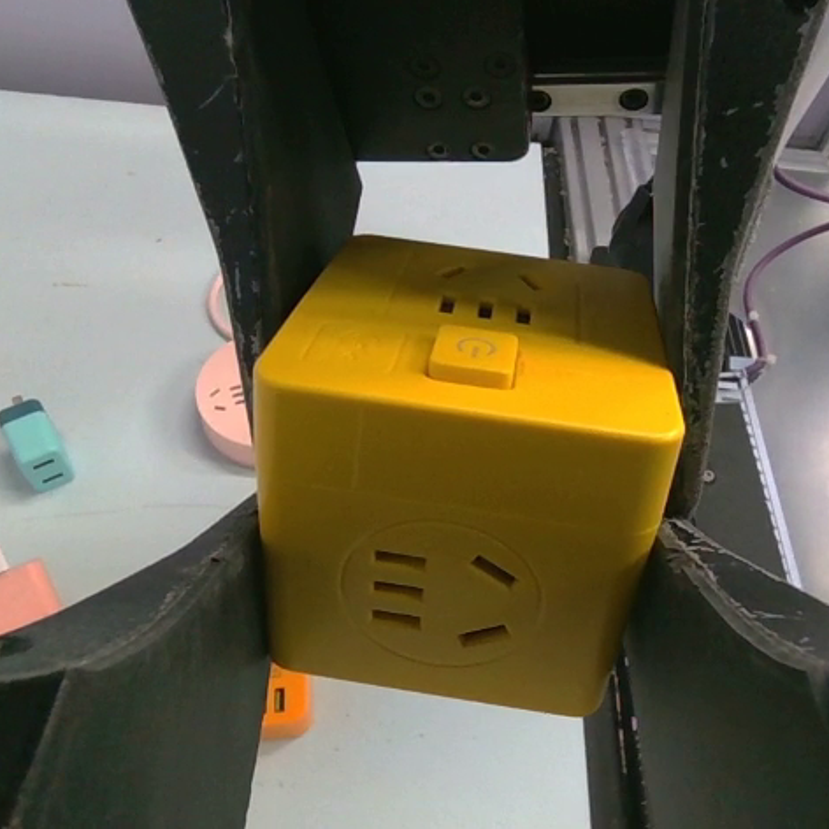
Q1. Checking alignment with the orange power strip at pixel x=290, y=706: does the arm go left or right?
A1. left

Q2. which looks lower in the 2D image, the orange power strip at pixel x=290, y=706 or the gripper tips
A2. the orange power strip at pixel x=290, y=706

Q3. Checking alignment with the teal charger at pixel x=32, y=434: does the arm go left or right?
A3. left

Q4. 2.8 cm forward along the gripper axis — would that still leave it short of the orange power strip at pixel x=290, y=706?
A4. yep

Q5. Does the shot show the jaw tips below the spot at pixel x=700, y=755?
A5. nope

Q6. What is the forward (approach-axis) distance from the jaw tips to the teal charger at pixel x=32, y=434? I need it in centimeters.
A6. 21.0 cm

